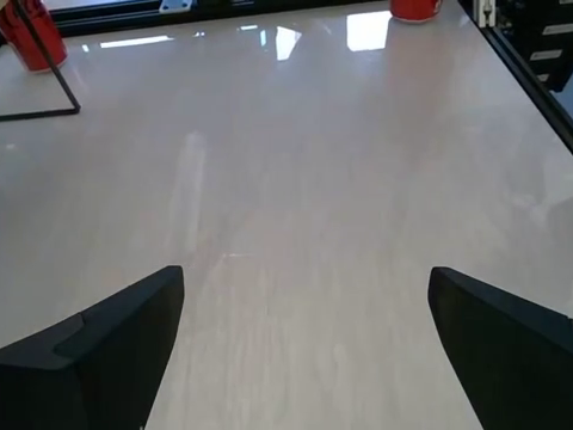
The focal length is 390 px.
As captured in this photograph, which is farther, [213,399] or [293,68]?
[293,68]

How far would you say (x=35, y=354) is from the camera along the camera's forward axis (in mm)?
58

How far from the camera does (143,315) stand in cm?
8.0

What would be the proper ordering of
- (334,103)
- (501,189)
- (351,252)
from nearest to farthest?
1. (351,252)
2. (501,189)
3. (334,103)

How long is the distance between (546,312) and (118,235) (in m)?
0.329

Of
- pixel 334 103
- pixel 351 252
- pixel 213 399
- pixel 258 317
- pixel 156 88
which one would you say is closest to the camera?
pixel 213 399

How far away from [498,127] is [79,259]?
41.9cm

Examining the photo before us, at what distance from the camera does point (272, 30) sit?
0.562 metres

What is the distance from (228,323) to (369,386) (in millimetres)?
105

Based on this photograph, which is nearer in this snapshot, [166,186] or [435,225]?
[435,225]

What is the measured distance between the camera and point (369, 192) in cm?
35.5

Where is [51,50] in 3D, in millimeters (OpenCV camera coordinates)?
(-333, -233, 523)

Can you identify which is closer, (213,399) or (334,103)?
(213,399)

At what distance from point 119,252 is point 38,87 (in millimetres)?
342

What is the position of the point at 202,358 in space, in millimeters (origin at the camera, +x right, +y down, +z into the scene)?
(-59, 101, 266)

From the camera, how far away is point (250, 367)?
0.261m

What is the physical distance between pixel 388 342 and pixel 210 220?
17.7 cm

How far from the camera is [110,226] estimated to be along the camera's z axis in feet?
1.135

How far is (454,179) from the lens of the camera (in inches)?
14.17

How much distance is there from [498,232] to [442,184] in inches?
2.44

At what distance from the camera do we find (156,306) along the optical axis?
0.087 m

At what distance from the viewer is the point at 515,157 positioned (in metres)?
0.373

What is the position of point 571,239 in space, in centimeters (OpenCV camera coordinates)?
(22.0, 1.9, 31.4)
